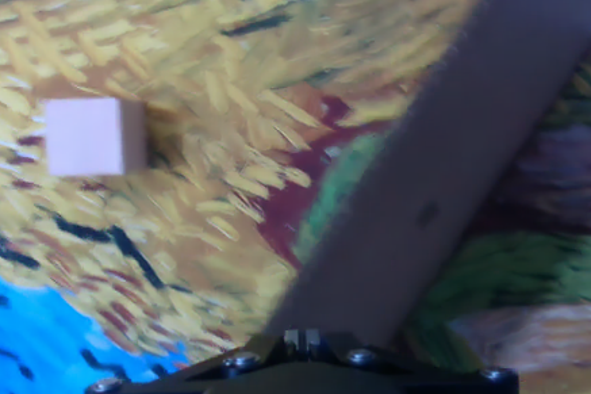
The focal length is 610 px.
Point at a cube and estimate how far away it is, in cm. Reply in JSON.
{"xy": [95, 125], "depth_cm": 47.5}
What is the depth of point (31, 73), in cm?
53.1
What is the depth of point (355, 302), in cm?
37.7
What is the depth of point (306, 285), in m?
0.296
